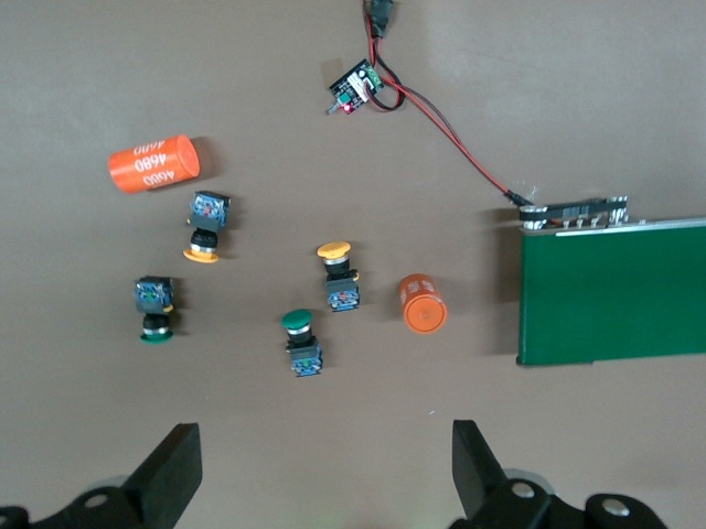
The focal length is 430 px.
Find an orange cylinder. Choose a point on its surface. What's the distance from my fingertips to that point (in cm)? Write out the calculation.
Where the fingertips would meet: at (329, 430), depth ≈ 16.4 cm
Orange cylinder: at (150, 165), depth ≈ 44.3 cm
Ahead = object depth - fingertip depth = 44.3 - 16.4 = 27.9 cm
Right of the fingertips ≈ -20.5 cm
Down from the fingertips ≈ -17.0 cm
Total distance = √(ahead² + right² + down²) = √(27.9² + (-20.5)² + (-17.0)²) = 38.6 cm
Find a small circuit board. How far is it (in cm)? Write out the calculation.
Pixel: (351, 90)
Edges: (327, 110), (375, 71)
Apparent size = √((375 - 327)² + (110 - 71)²) = 62 px
True size ≈ 6.5 cm
Distance from the camera = focal length · true size / apparent size = 430 · 6.5 / 62 = 45.1 cm
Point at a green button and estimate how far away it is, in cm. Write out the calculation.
Pixel: (298, 319)
Edges: (281, 324), (311, 314)
Apparent size = √((311 - 281)² + (324 - 314)²) = 32 px
True size ≈ 3.7 cm
Distance from the camera = focal length · true size / apparent size = 430 · 3.7 / 32 = 49.7 cm
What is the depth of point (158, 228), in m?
0.513
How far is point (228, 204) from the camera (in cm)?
50.0
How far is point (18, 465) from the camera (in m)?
0.611
